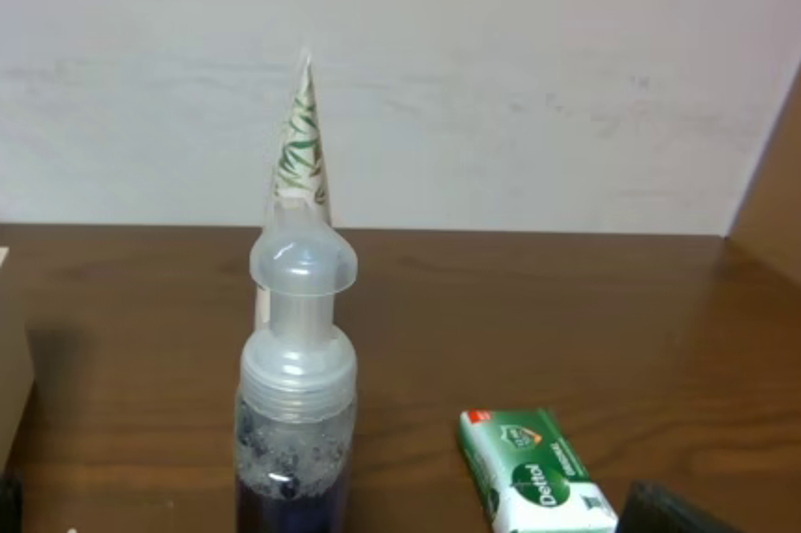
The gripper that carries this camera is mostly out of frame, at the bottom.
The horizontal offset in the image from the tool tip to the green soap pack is eleven centimetres to the right.
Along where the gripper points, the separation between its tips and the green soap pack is fourteen centimetres.
